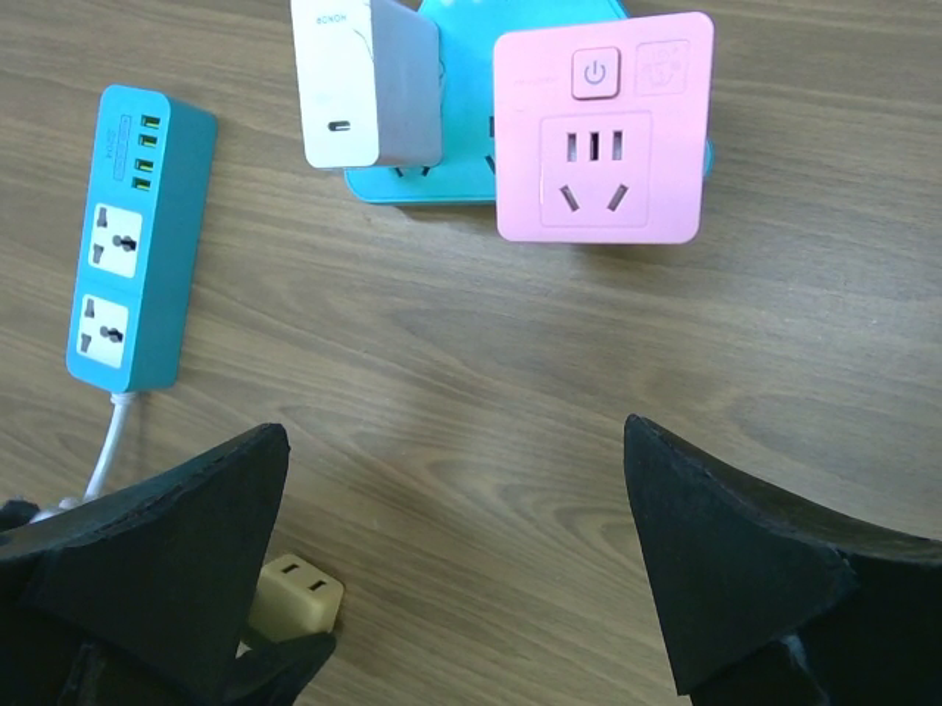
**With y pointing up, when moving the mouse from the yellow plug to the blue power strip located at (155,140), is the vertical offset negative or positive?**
positive

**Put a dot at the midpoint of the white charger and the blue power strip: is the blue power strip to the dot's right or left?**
left

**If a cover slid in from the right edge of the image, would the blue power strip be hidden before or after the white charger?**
after

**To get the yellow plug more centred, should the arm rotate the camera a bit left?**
yes

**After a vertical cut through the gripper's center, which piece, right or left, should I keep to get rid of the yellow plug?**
right

